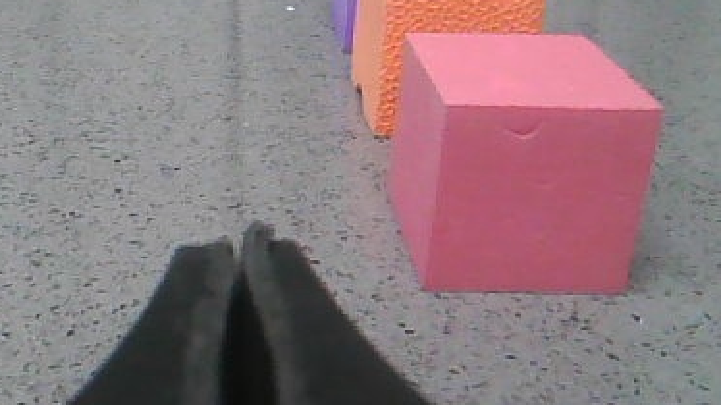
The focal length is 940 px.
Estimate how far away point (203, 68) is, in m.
0.440
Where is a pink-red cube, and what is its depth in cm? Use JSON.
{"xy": [527, 134], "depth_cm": 25.8}
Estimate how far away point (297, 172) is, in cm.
34.5
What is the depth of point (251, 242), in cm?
11.8
